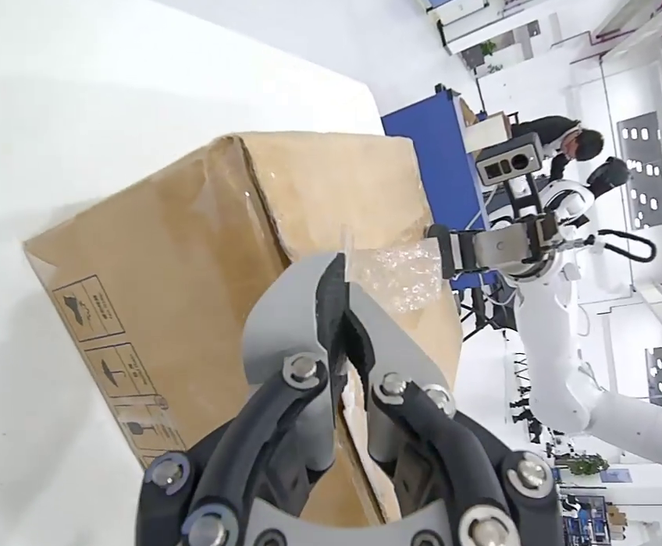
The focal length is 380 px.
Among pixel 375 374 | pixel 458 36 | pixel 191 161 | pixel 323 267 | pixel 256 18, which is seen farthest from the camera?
pixel 458 36

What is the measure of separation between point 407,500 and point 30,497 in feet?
0.70

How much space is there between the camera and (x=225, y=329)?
0.17m

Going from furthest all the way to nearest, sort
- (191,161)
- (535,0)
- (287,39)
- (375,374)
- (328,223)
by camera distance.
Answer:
1. (535,0)
2. (287,39)
3. (328,223)
4. (191,161)
5. (375,374)

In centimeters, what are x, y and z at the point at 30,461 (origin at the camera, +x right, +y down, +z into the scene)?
(-15.9, 9.9, 19.1)

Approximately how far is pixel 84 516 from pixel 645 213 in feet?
26.43

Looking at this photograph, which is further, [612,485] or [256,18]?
[612,485]

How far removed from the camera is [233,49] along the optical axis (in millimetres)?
433

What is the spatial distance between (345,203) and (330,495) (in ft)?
0.50

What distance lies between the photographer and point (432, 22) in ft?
18.65

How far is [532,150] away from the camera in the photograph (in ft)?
1.28

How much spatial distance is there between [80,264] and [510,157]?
1.331ft

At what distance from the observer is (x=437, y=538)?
0.189 feet

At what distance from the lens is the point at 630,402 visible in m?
0.58

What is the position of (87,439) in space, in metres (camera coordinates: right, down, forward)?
(-0.144, 0.098, 0.217)

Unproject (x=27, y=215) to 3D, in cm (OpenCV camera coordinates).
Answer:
(-17.7, -3.4, 22.0)

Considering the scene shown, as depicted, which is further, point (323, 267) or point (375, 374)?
point (323, 267)

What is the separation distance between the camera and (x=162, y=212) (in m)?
0.16

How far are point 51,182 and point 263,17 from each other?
2.07 metres

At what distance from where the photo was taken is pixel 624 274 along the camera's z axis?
614.3 centimetres

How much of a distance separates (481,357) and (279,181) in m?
4.87

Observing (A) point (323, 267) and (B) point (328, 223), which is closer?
(A) point (323, 267)

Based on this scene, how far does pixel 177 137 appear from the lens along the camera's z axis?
33.4 cm
